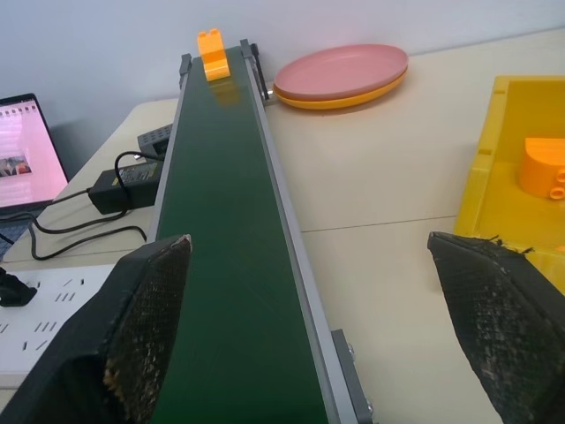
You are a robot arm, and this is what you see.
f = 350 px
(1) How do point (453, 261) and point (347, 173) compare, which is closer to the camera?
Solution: It looks like point (453, 261) is nearer.
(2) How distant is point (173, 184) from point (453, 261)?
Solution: Close to 25.4 centimetres.
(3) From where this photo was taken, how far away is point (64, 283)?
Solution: 31.3 centimetres, roughly.
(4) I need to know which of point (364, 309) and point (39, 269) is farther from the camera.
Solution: Point (39, 269) is the farther one.
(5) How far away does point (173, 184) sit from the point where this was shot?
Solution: I'd estimate 29.9 centimetres.
